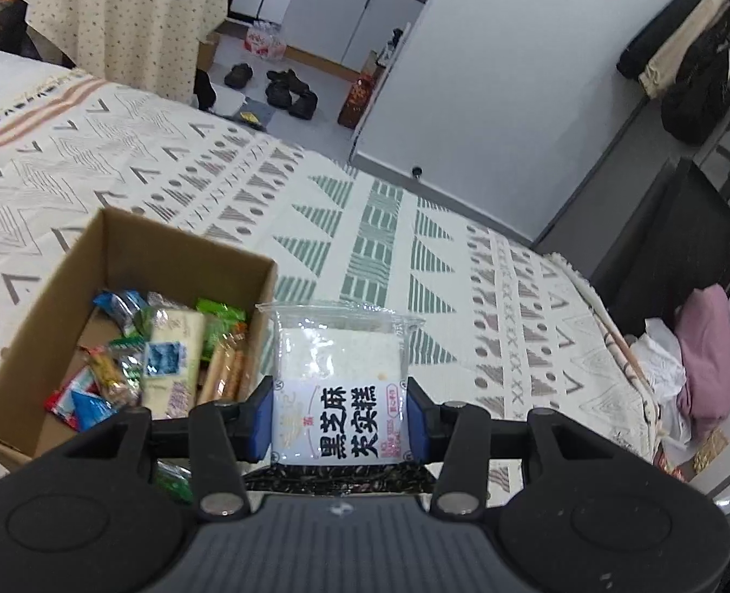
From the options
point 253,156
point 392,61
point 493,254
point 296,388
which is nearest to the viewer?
point 296,388

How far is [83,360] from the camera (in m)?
0.26

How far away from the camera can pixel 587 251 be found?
135.5cm

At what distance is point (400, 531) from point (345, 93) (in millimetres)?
2464

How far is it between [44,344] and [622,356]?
0.73 meters

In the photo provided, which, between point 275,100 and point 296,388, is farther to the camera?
point 275,100

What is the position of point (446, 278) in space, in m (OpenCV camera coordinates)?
(0.113, -0.024, 0.550)

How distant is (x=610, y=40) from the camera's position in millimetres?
1068

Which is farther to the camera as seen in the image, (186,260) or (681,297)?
(681,297)

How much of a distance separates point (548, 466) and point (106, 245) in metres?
0.33

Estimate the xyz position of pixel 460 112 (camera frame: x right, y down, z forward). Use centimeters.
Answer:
(37.7, -70.7, 141.5)

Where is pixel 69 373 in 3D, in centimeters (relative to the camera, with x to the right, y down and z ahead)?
(-22.9, 6.2, 24.8)

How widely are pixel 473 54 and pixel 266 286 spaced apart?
54.36 inches

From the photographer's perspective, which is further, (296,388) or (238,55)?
(238,55)

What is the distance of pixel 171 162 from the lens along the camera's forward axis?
0.50m

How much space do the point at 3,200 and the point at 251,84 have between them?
1.79 m

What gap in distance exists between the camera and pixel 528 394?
0.46 meters

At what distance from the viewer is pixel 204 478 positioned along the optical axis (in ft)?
0.21

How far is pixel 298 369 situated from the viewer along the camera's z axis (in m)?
0.13

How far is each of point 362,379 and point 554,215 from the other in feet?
5.83

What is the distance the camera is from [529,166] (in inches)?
59.26

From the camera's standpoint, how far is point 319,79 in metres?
2.21

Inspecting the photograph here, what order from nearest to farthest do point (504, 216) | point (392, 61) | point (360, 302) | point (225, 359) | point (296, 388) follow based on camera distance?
point (296, 388) → point (225, 359) → point (360, 302) → point (392, 61) → point (504, 216)
